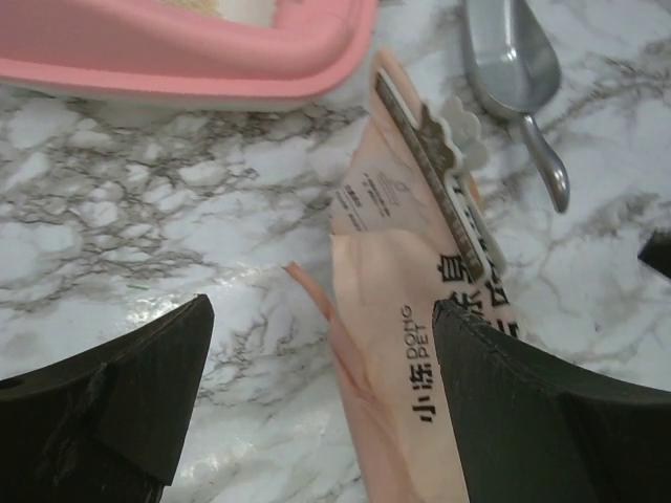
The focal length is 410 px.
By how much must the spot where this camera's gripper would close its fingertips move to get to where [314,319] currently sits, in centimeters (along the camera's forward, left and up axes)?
(21.6, 1.5, -3.7)

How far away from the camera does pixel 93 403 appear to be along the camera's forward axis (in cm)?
7.9

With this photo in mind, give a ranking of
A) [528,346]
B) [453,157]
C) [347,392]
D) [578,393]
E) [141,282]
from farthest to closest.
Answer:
[141,282] → [347,392] → [453,157] → [528,346] → [578,393]

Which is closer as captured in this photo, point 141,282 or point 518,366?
point 518,366

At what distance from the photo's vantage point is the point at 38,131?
0.355m

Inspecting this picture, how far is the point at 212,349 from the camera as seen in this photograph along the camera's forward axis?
353mm

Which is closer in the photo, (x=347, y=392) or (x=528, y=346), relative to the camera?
(x=528, y=346)

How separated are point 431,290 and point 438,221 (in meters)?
0.041

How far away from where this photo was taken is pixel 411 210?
25.9 cm

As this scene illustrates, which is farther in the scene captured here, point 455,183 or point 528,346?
point 455,183

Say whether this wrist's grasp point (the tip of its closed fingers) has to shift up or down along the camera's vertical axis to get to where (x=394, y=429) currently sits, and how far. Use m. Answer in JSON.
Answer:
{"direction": "down", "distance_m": 0.082}

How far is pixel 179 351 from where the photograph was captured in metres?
0.119

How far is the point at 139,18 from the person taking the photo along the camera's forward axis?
245mm

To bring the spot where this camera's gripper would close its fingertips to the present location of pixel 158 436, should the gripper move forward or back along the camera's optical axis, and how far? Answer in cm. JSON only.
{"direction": "back", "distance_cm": 4.3}

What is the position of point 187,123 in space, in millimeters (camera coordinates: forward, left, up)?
(370, 137, 121)

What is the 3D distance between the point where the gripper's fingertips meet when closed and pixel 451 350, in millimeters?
48

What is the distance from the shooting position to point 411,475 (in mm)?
228

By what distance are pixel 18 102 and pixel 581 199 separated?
0.531 m

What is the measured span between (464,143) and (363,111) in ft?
0.641

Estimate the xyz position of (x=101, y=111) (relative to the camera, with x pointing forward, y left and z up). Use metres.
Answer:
(0.362, 0.211, 0.129)

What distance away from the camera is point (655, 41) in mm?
436

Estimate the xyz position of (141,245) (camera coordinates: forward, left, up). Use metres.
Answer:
(0.355, 0.171, 0.009)

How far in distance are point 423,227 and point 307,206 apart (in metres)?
0.153

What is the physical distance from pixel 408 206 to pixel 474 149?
58 mm

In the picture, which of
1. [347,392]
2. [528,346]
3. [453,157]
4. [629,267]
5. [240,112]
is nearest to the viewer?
[528,346]

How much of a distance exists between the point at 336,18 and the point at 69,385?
0.297 m

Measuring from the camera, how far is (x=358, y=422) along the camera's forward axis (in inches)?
9.41
